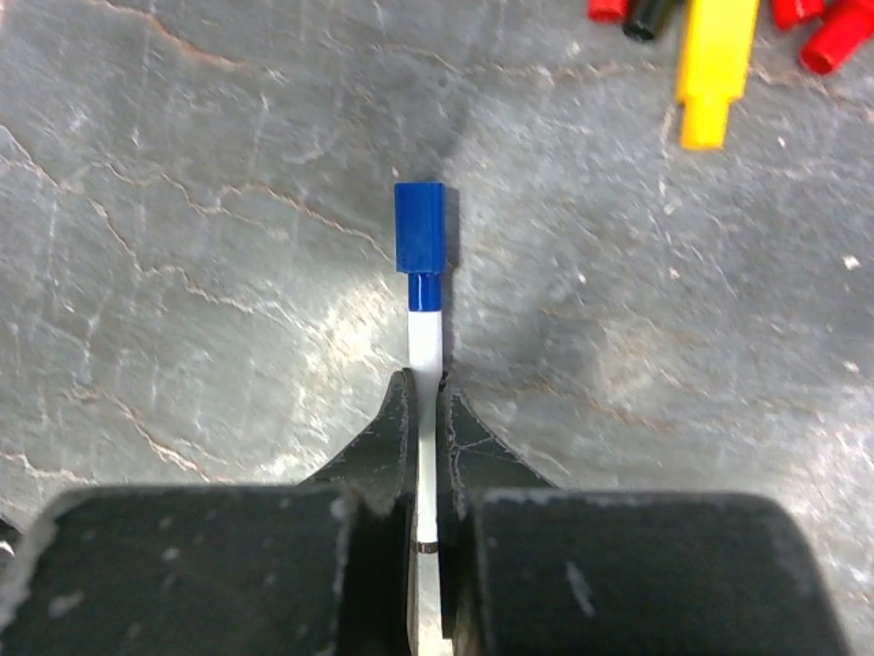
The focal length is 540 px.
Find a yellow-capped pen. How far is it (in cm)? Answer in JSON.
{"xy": [720, 26], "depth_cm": 11.6}
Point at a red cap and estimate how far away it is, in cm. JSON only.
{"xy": [848, 26], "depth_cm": 11.3}
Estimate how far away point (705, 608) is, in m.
0.030
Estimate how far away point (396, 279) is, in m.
0.151
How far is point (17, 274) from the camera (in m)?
0.176
